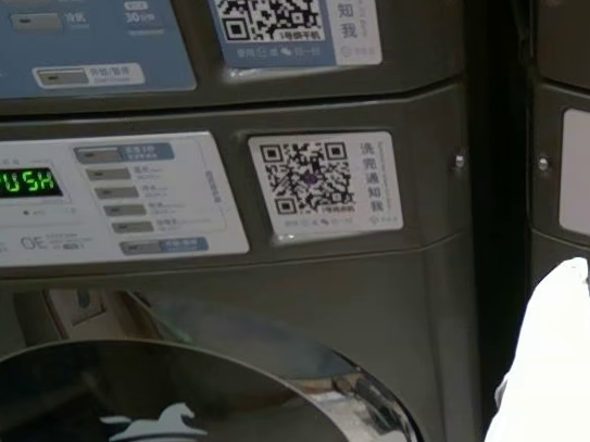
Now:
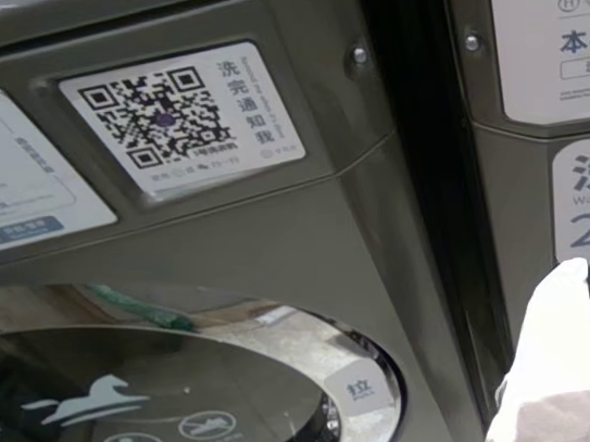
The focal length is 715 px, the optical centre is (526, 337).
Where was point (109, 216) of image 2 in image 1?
[244, 247]
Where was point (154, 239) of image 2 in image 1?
[270, 274]
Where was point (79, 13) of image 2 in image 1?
[283, 90]
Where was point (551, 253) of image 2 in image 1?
hidden
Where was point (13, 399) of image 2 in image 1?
[96, 409]
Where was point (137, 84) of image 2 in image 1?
[301, 148]
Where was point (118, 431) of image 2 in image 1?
out of view
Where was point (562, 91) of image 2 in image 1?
out of view
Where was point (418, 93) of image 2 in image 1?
[493, 205]
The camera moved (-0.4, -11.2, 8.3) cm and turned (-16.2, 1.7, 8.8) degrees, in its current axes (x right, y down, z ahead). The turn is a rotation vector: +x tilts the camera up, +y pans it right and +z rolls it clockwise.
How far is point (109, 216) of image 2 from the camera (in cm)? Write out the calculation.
In image 1: (244, 247)
Lens distortion: small
With the camera's turn undone = (244, 247) rotated by (16.2, -1.7, -8.8) degrees = (170, 78)
Disparity in y = 78 - 216 = -138 px
Pixels from centre = 78 - 337 = -259 px
Depth = (focal length · move down - pixels from centre · move ahead) / disparity = (715 · (-11.2) - (-259) · 8.3) / (-138) = (-8008 - (-2149.7)) / (-138) = -5858.3 / (-138) = 42.5 cm
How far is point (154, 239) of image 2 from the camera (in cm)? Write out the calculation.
In image 1: (270, 274)
Lens distortion: small
With the camera's turn undone = (270, 274) rotated by (16.2, -1.7, -8.8) degrees = (206, 104)
Disparity in y = 104 - 239 = -135 px
Pixels from centre = 104 - 337 = -233 px
Depth = (focal length · move down - pixels from centre · move ahead) / disparity = (715 · (-11.2) - (-233) · 8.3) / (-135) = (-8008 - (-1933.9)) / (-135) = -6074.1 / (-135) = 45.0 cm
